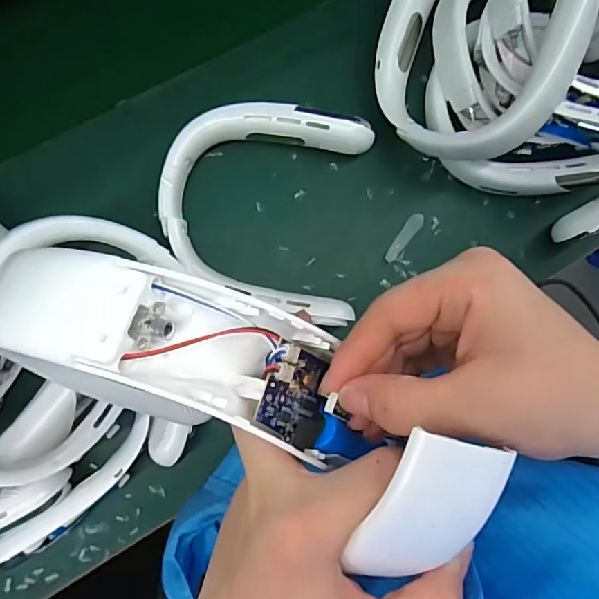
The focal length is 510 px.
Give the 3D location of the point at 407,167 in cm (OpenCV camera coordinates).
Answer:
(11.9, -14.7, 55.3)

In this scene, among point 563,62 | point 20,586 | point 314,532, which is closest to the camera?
point 314,532

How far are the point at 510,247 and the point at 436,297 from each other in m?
0.433

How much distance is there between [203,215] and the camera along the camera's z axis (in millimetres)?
525

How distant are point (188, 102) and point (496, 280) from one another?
1.513ft

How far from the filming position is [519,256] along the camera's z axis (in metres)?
0.565

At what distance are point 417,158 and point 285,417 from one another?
439mm

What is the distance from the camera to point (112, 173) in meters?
0.526

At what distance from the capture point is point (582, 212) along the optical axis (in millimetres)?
541

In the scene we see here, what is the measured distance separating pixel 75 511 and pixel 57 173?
12.70 inches

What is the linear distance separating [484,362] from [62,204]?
46.2 centimetres

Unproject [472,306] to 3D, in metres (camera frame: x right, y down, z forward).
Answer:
(0.062, 0.002, 0.176)

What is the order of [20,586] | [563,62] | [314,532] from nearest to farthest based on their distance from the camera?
[314,532], [563,62], [20,586]

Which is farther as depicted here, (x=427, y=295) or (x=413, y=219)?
(x=413, y=219)

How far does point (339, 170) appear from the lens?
0.545 m

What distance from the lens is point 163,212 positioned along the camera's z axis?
1.600 ft

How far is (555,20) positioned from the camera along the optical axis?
409 mm

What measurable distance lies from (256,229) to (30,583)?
409 millimetres

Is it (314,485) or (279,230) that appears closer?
(314,485)

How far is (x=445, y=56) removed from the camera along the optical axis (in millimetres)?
498

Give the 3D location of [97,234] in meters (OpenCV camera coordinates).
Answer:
(-0.173, -0.056, 0.445)

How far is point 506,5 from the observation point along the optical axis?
0.455 m

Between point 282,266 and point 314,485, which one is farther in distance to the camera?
point 282,266
